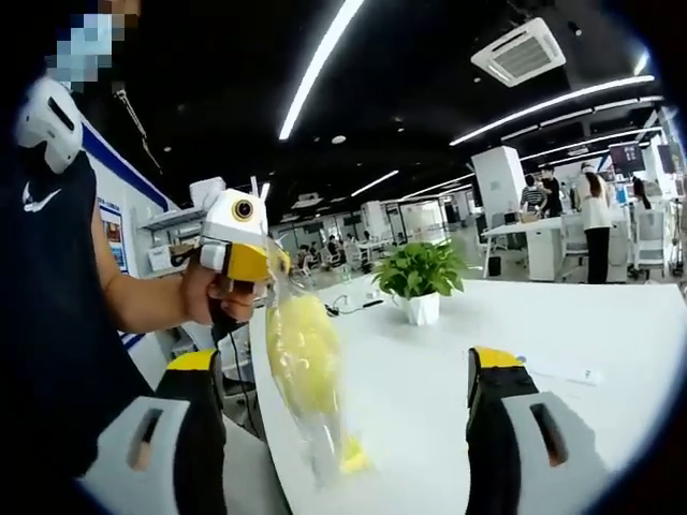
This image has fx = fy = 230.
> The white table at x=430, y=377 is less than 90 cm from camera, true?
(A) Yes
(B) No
(A)
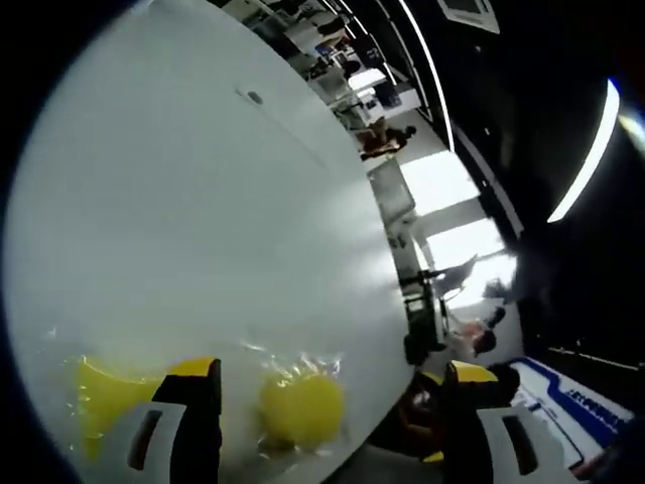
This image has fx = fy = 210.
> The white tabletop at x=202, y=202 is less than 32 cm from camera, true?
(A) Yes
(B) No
(A)
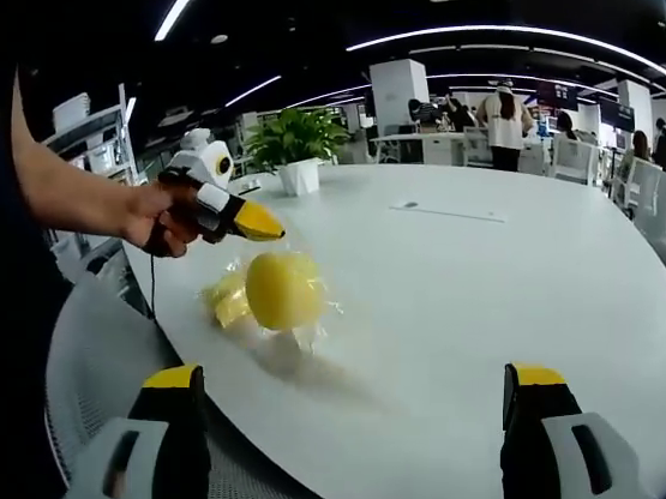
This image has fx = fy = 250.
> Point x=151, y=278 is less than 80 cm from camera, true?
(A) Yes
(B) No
(A)
